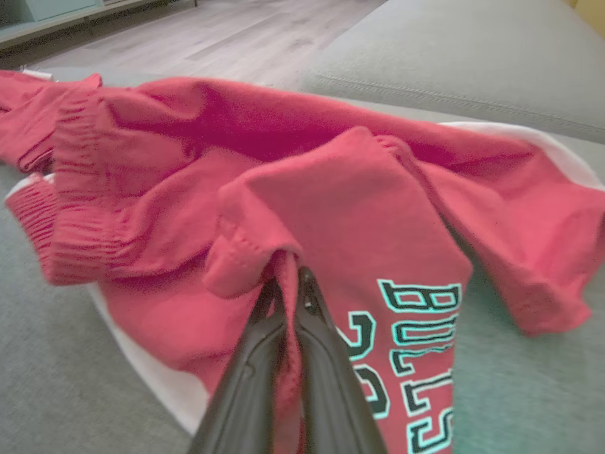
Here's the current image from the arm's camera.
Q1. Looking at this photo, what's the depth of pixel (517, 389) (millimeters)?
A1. 132 millimeters

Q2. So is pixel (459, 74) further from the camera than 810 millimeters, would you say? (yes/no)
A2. no

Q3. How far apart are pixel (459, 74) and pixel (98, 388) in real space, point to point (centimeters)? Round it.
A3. 55 centimeters

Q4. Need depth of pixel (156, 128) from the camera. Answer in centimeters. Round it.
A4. 13 centimeters

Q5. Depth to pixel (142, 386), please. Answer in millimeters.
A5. 132 millimeters

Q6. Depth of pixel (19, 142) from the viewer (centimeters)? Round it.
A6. 21 centimeters

